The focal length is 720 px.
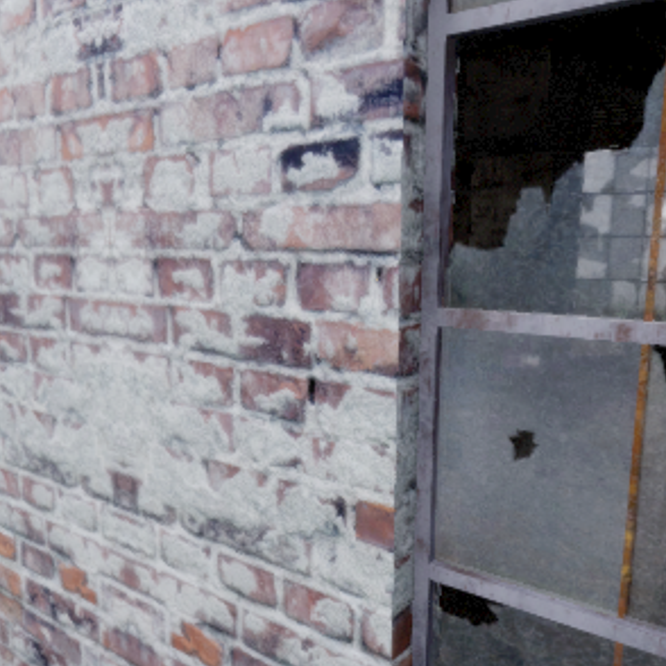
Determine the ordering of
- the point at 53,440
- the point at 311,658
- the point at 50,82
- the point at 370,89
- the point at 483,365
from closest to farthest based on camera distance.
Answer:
the point at 370,89, the point at 311,658, the point at 50,82, the point at 53,440, the point at 483,365

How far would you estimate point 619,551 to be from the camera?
6.54 metres

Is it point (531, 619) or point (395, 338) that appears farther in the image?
point (531, 619)

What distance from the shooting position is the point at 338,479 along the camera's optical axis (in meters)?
2.21

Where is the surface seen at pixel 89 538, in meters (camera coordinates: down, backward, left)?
(0.91, -3.08, 1.08)

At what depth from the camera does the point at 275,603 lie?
243cm

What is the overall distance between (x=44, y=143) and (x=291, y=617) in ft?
6.83

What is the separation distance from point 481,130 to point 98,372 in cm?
313

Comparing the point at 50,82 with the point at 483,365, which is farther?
the point at 483,365

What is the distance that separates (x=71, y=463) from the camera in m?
3.09

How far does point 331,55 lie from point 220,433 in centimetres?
126

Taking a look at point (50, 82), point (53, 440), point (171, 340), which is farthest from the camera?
point (53, 440)

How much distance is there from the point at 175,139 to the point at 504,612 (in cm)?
432

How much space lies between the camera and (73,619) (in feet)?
10.6

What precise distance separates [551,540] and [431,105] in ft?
14.2

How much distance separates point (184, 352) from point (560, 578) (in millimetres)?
4623

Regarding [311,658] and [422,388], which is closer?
[422,388]

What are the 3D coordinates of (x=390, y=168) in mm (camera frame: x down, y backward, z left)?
(-430, -1984, -147)

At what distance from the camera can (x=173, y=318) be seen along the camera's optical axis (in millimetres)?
2573

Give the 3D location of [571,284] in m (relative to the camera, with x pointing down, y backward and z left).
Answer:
(-0.32, -5.29, -1.66)

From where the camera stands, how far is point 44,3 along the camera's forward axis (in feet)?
9.20

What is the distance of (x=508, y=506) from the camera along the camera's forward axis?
17.1 ft

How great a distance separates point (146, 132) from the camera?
254 centimetres
